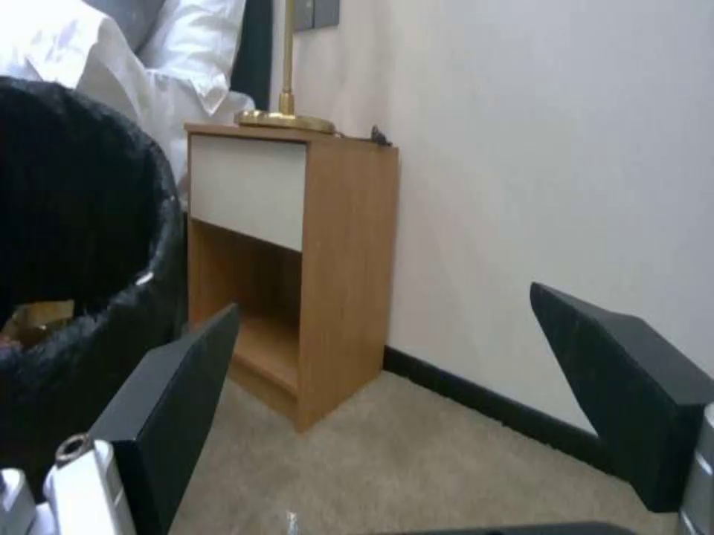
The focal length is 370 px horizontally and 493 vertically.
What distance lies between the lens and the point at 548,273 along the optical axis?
0.74m

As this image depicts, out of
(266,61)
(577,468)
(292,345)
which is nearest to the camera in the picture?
(577,468)

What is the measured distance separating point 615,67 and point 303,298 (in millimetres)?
643

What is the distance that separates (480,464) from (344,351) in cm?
32.3

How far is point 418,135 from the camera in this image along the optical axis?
877mm

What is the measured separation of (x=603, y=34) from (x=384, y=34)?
0.47 m

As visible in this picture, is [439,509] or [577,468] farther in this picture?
[577,468]

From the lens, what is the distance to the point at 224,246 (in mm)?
962

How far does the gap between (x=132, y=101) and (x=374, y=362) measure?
2.219 ft

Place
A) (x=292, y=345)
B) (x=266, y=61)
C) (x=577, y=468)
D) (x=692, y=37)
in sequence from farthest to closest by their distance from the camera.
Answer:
(x=266, y=61) > (x=292, y=345) > (x=577, y=468) > (x=692, y=37)

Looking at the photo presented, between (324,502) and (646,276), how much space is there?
634 mm

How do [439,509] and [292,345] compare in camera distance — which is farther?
[292,345]

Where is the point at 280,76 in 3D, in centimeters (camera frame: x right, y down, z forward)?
(-23.4, -42.7, 111.3)

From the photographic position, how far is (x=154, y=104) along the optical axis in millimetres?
792

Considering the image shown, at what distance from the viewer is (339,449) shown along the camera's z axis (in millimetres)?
698

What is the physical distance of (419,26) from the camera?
85.1 cm

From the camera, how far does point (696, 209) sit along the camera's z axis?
600mm

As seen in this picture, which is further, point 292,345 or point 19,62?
point 292,345

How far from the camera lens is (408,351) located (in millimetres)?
944

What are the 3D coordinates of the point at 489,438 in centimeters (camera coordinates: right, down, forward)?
(28.1, 27.8, 76.8)

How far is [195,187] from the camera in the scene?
84.7cm

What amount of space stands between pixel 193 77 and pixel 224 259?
367 mm

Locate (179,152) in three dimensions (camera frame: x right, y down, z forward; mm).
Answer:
(-443, -208, 910)
